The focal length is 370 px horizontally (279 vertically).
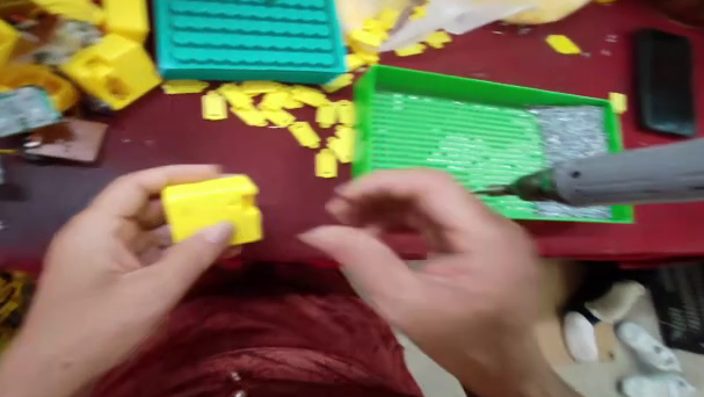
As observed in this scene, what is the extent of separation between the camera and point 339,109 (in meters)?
0.30

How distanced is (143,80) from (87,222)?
143mm

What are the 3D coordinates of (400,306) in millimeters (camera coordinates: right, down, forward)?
(17, 53, 148)

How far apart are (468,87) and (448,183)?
205mm

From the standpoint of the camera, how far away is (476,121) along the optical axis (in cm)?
34.5

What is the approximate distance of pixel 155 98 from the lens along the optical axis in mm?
238

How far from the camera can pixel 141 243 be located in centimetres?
17.9

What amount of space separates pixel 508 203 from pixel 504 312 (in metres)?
0.22

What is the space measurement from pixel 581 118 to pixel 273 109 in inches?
11.18

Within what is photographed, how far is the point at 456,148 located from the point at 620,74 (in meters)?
0.26

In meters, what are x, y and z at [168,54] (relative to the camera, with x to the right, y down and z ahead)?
(-0.121, -0.127, 0.225)

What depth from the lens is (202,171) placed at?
180 mm

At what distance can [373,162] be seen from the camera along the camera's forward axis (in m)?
0.29

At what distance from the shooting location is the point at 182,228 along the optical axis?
17.3 cm

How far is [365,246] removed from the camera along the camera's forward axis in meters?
0.15

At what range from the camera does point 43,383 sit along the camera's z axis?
0.13 m

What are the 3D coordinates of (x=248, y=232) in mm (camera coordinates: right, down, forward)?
(-54, 23, 188)
